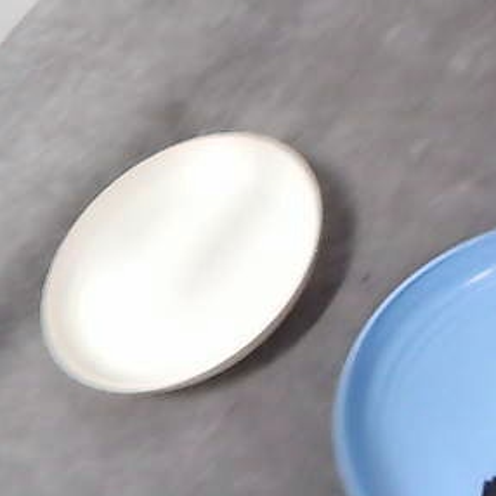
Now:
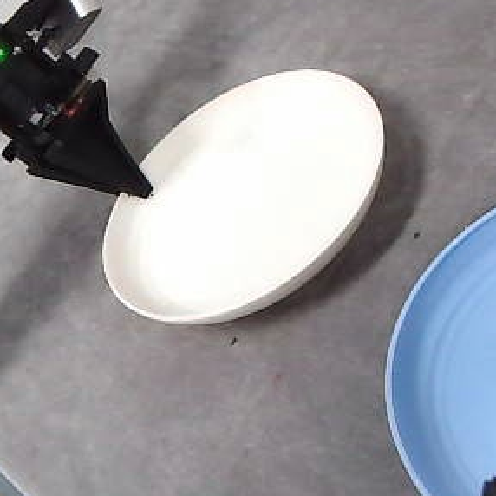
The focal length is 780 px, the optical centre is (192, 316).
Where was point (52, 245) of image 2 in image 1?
[8, 273]
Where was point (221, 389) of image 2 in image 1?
[175, 421]
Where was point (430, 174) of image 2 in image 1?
[381, 219]
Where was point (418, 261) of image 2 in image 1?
[369, 301]
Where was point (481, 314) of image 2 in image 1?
[427, 355]
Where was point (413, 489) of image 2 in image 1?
out of view
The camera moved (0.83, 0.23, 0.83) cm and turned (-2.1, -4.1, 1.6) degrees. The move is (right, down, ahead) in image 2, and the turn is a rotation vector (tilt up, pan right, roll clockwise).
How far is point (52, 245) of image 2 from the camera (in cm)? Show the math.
In image 1: (8, 273)
Lens distortion: small
With the camera's turn undone = (8, 273) rotated by (2.1, 4.1, -1.6) degrees = (64, 249)
Shift in x = 64 - 52 = 12 px
Pixels from centre = 64 - 192 = -128 px
Depth = (focal length * move right - pixels from centre * move ahead) / shift = (780 * 0.83 - (-128) * 0.83) / 12 = (647.4 - (-106.24)) / 12 = 753.64 / 12 = 62.8 cm
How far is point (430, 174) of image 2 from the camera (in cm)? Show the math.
In image 1: (381, 219)
Lens distortion: small
With the camera's turn undone = (381, 219) rotated by (2.1, 4.1, -1.6) degrees = (439, 181)
Shift in x = 439 - 430 = 9 px, too small to triangulate
Depth: about 44.9 cm
